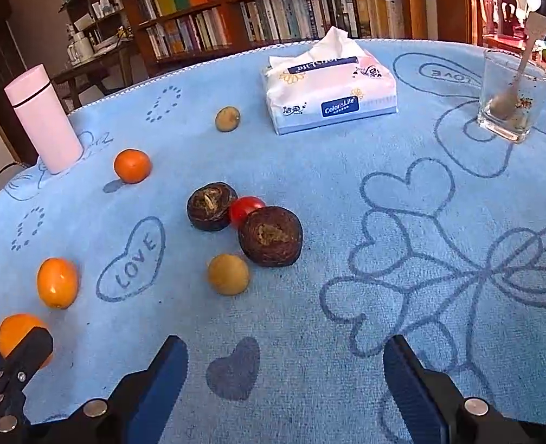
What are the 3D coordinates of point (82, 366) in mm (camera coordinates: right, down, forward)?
(-132, 95, 185)

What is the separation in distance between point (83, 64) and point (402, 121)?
2.374 meters

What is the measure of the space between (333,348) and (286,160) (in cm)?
17.3

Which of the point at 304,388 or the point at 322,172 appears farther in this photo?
the point at 322,172

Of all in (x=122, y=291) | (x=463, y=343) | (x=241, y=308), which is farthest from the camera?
(x=122, y=291)

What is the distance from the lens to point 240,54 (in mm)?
444

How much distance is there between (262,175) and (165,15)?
5.956 feet

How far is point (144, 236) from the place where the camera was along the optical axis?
260 mm

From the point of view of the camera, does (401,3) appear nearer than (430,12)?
Yes

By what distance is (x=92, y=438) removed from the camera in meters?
0.057

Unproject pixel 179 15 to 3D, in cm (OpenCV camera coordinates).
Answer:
(-49.9, -111.1, 148.4)

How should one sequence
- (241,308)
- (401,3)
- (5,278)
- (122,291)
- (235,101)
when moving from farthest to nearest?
(401,3) → (235,101) → (5,278) → (122,291) → (241,308)

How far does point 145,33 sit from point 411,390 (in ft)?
7.261

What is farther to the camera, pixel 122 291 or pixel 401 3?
pixel 401 3

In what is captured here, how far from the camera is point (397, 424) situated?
0.127 meters

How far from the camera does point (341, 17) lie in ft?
3.611

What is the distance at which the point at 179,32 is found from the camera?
1601 mm

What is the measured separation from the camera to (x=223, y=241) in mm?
238

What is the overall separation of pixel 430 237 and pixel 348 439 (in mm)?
133

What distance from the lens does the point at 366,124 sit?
30.3 centimetres

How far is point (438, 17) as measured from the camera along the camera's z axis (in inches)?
39.40

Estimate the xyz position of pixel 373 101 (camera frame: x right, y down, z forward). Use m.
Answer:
(0.096, -0.119, 0.300)

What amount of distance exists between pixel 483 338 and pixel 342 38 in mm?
309
